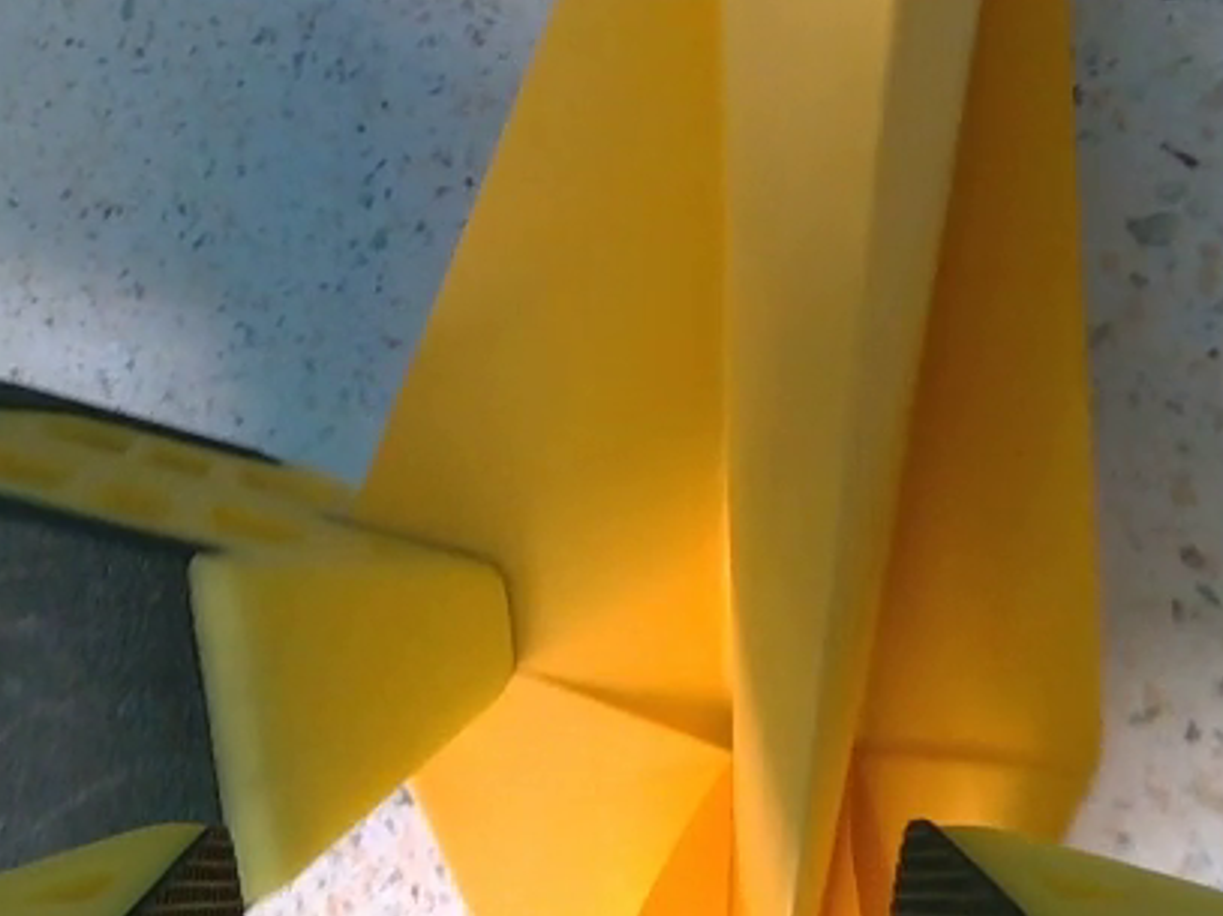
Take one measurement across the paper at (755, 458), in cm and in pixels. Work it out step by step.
True span ~ 7.8 cm
Edge pixels: (375, 473), (1087, 446)
Span in the image = sqrt((1087 - 375)**2 + (473 - 446)**2) = 713 px
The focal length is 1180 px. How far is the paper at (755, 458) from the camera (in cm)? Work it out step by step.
Depth = focal length * true span / span in the image = 1180 * 7.8 / 713 = 12.9 cm
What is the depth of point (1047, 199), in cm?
11.7
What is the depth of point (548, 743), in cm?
14.4
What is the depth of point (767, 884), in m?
0.12
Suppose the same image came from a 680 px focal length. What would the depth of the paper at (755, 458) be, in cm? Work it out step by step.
Depth = focal length * true span / span in the image = 680 * 7.8 / 713 = 7.4 cm
